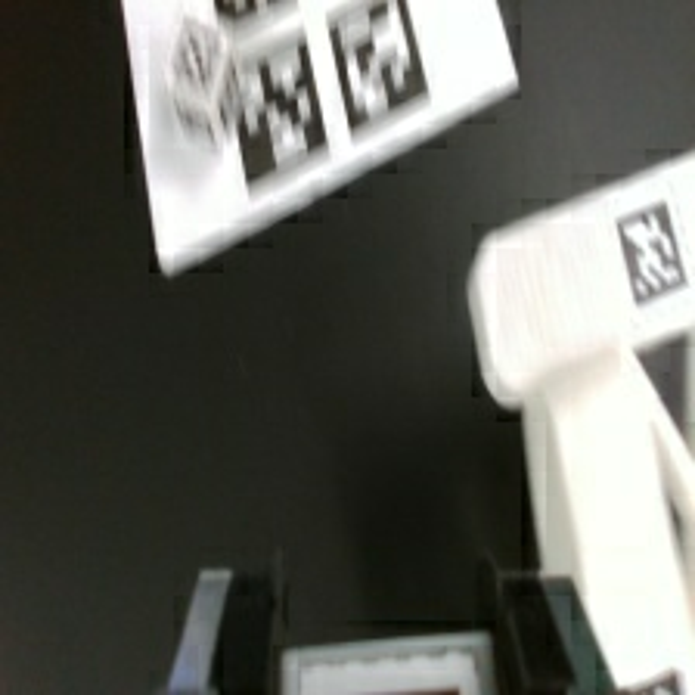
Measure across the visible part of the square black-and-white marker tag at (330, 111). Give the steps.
Real size ≈ 21.5 cm
Opposite edges: (141, 137), (516, 86)
Apparent size = √((516 - 141)² + (137 - 86)²) = 378 px
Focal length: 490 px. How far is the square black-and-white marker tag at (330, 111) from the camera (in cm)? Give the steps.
Distance from the camera = focal length × real size / apparent size = 490 × 21.5 / 378 = 27.9 cm
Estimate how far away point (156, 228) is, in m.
0.271
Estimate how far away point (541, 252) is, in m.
0.178
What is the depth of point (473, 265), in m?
0.267
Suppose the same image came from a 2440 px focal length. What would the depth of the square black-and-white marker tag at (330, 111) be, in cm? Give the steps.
Distance from the camera = focal length × real size / apparent size = 2440 × 21.5 / 378 = 138.8 cm
